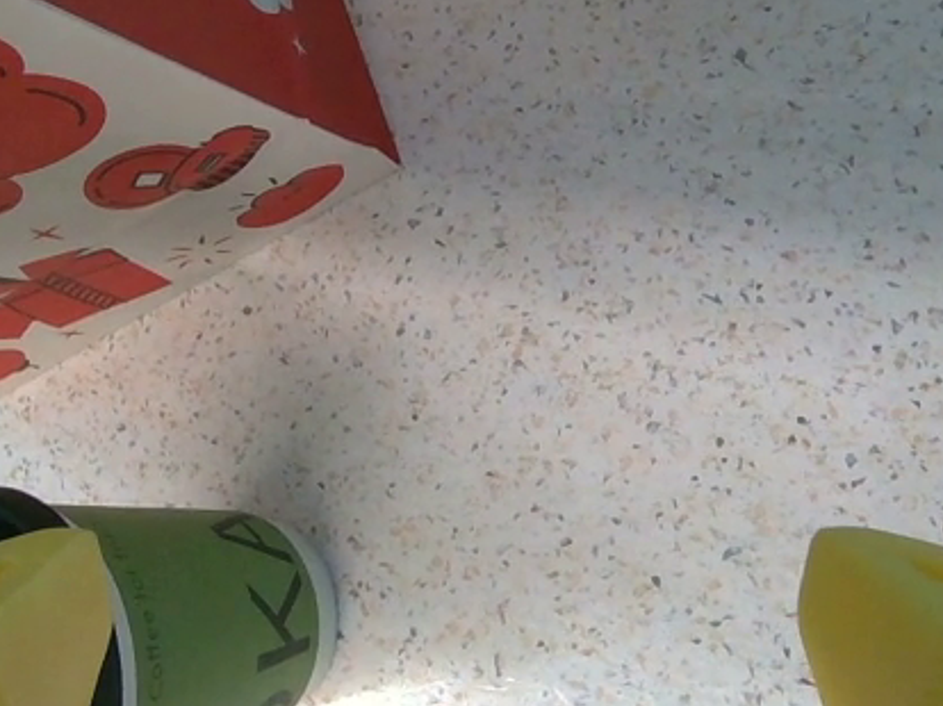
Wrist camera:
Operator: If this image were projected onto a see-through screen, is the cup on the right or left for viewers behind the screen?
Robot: Right
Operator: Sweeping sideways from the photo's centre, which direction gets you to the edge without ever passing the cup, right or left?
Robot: Right
